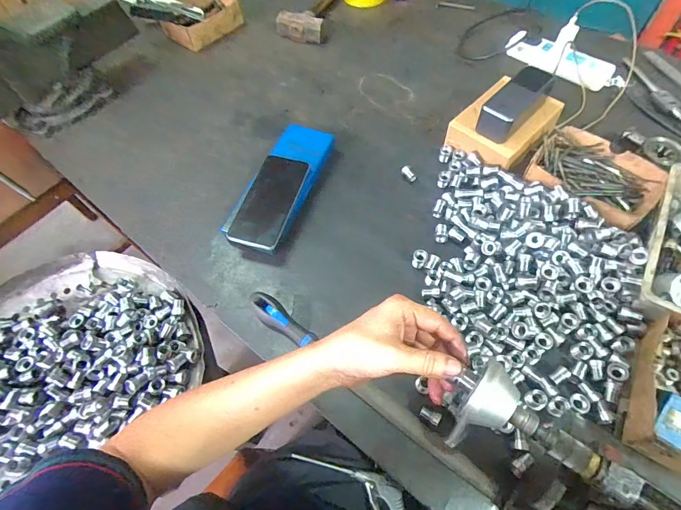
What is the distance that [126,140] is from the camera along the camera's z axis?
0.612 metres

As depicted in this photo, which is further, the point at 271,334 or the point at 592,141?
the point at 592,141

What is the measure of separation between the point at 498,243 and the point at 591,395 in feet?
0.704

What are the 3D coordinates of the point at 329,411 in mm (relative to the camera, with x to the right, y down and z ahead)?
(-14, 196, 453)

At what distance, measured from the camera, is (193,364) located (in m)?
0.516

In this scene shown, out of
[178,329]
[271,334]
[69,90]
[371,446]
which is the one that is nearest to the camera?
[371,446]

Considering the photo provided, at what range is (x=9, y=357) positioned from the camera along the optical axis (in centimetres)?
51.2

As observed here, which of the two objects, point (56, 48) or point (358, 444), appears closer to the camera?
point (358, 444)

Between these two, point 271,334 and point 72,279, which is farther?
point 72,279

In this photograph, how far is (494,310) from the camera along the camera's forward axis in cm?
48.2

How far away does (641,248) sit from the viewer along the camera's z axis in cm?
49.1

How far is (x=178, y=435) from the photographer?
30.5cm

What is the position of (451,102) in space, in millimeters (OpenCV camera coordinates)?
(221, -304, 726)

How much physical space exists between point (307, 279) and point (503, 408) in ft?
1.052

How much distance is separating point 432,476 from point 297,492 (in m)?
0.206

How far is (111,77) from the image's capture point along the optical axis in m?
0.776

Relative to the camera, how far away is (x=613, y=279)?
0.470 m

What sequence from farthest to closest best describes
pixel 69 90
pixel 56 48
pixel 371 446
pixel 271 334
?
pixel 69 90 > pixel 56 48 > pixel 271 334 > pixel 371 446

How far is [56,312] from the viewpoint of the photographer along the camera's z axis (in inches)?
21.73

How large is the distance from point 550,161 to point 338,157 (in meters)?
0.342

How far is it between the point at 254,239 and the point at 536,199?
0.409 meters

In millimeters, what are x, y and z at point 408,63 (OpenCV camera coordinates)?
(148, -416, 791)

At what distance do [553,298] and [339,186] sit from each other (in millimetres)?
351
